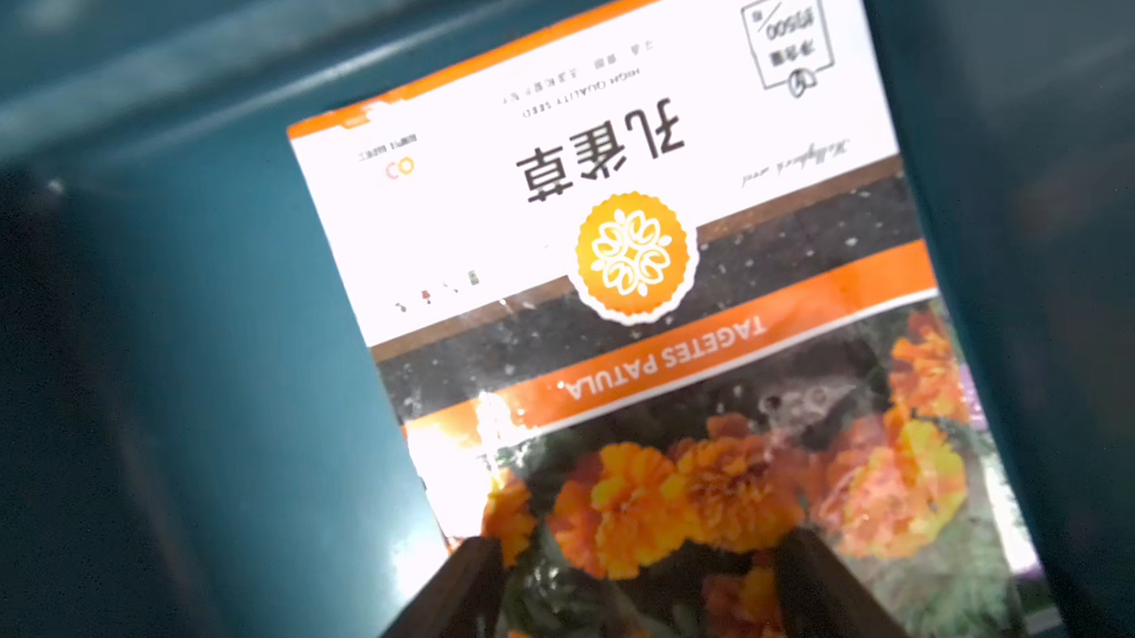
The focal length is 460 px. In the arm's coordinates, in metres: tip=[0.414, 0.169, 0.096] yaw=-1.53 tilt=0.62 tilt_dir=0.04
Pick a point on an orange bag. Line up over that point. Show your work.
Orange bag: at (613, 244)
Spot straight below the gripper: (635, 572)
Error right in the image ~ -0.005 m
Error up in the image ~ 0.061 m
Image right, in the arm's axes = (cos(yaw), sin(yaw)) = (cos(-1.53), sin(-1.53)) = (0.041, -0.999)
Image up, in the arm's axes = (-sin(yaw), cos(yaw)) = (0.999, 0.041)
Move = error right * image right + error up * image up = -0.005 * (0.041, -0.999) + 0.061 * (0.999, 0.041) = (0.061, 0.007) m
Target = tip + move = (0.414, 0.169) + (0.061, 0.007) = (0.475, 0.176) m
Length of the move = sqrt(0.061**2 + 0.007**2) = 0.061 m
Already lined up (within 0.02 m)? 0.061 >= 0.02, so no
